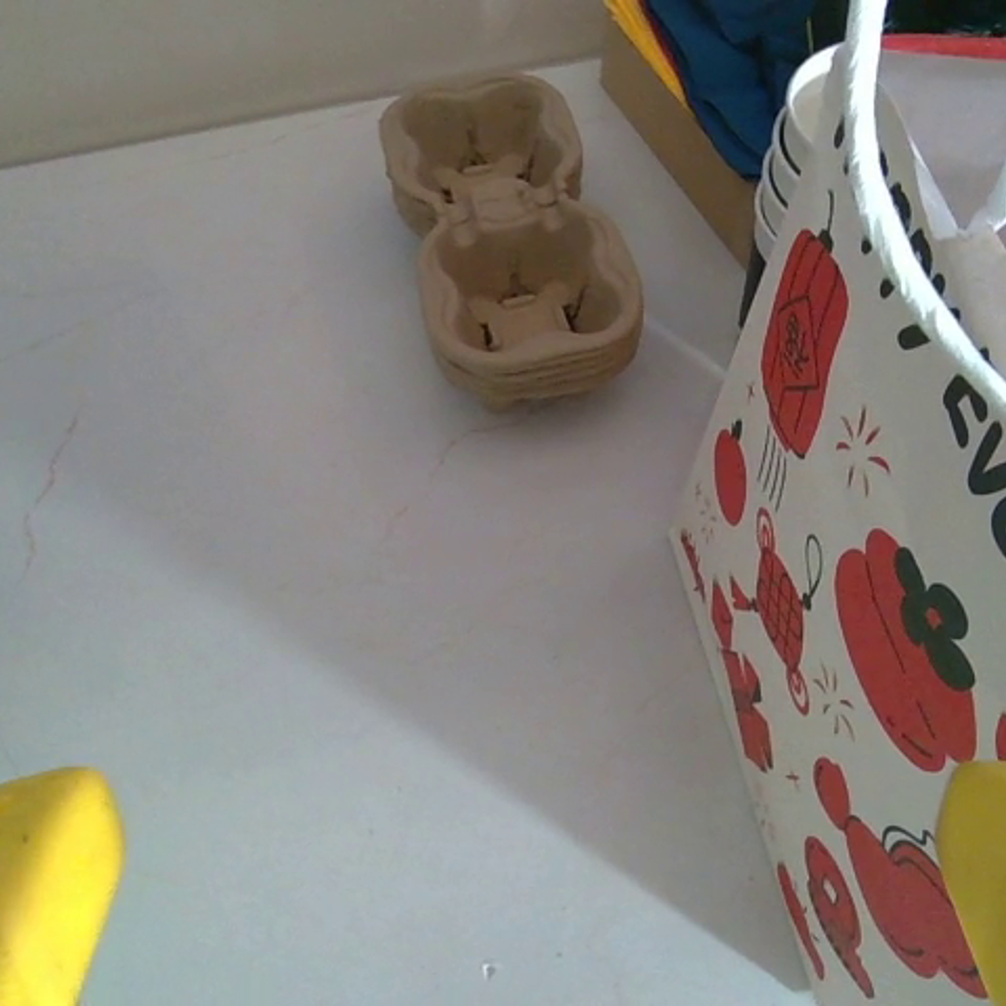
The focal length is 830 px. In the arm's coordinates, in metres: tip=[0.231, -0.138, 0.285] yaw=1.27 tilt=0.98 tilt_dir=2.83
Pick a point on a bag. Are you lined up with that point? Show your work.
Bag: at (931, 566)
Spot straight below the gripper: (520, 934)
Gap right in the image ≈ 0.087 m
Gap up in the image ≈ 0.058 m
Image right, in the arm's axes = (cos(yaw), sin(yaw)) = (cos(1.27), sin(1.27)) = (0.296, 0.955)
Image up, in the arm's axes = (-sin(yaw), cos(yaw)) = (-0.955, 0.296)
Move = gap right × image right + gap up × image up = 0.087 × (0.296, 0.955) + 0.058 × (-0.955, 0.296) = (-0.030, 0.100) m
Goal = tip + move = (0.231, -0.138) + (-0.030, 0.100) = (0.201, -0.038) m
Length of the move = √((-0.030)² + 0.100²) = 0.104 m
Lined up (within 0.02 m)? 0.104 ≥ 0.02, so no
